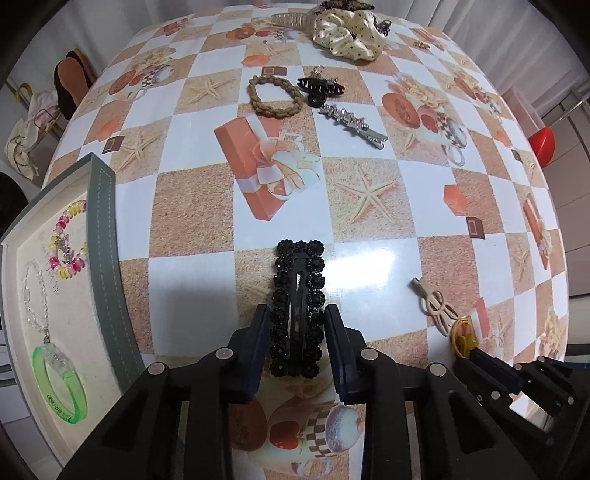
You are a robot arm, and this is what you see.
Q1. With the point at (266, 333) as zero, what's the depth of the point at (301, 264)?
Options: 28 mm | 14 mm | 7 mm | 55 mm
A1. 28 mm

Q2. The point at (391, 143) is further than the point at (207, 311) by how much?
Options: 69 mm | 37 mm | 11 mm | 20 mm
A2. 37 mm

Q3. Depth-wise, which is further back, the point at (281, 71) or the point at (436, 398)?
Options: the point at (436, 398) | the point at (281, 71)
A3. the point at (281, 71)

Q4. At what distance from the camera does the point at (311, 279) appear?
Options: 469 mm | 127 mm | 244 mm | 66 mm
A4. 127 mm

